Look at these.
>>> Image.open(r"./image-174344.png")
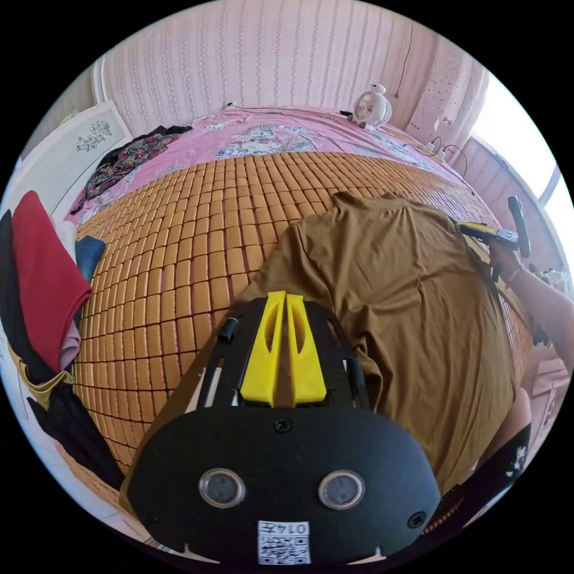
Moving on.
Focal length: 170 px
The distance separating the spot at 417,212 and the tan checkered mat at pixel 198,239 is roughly 38.5 centimeters.
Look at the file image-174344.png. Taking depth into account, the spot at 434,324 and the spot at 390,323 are 7.4 centimeters apart.
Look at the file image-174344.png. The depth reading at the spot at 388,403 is 12.8 centimeters.
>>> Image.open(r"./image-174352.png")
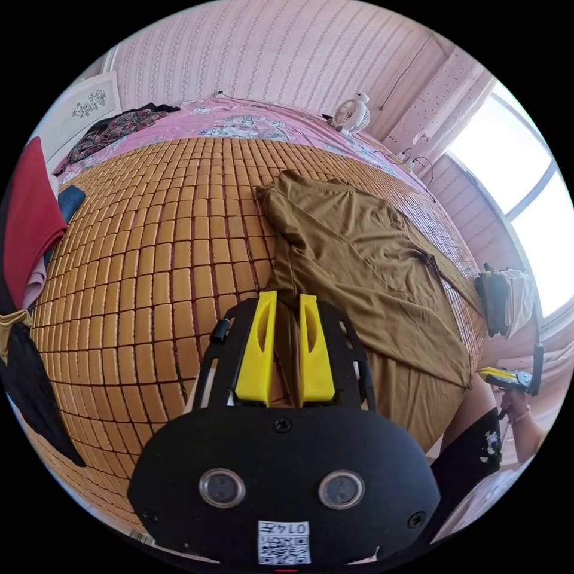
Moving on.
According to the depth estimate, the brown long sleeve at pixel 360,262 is 22.9 centimeters from the camera.
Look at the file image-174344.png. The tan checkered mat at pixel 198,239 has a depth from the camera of 19.4 centimeters.
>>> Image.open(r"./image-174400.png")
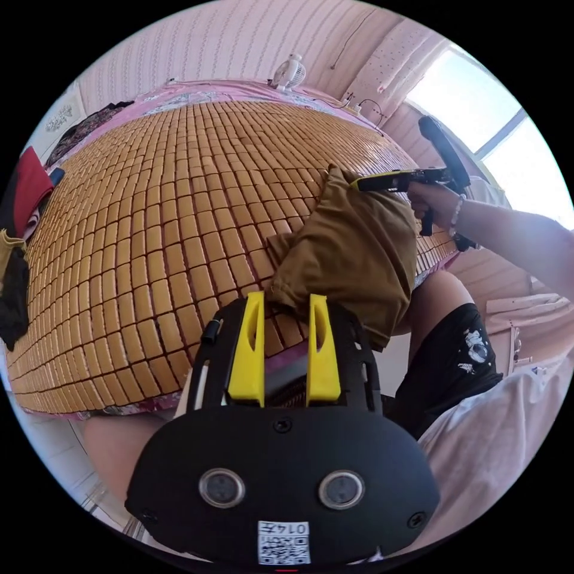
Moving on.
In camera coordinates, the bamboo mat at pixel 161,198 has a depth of 15.9 centimeters.
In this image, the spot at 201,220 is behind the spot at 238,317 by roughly 7.2 centimeters.
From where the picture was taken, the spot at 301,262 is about 17.3 centimeters away.
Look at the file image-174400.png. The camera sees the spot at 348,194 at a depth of 22.6 centimeters.
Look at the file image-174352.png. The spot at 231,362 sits 7.1 centimeters from the camera.
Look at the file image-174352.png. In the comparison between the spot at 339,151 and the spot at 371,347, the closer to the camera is the spot at 371,347.
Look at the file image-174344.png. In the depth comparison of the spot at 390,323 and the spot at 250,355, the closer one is the spot at 250,355.
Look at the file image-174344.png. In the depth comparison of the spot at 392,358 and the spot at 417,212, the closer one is the spot at 392,358.
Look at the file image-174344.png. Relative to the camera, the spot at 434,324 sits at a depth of 16.6 centimeters.
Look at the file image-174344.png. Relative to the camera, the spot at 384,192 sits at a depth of 27.1 centimeters.
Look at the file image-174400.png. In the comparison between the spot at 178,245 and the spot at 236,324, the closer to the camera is the spot at 236,324.
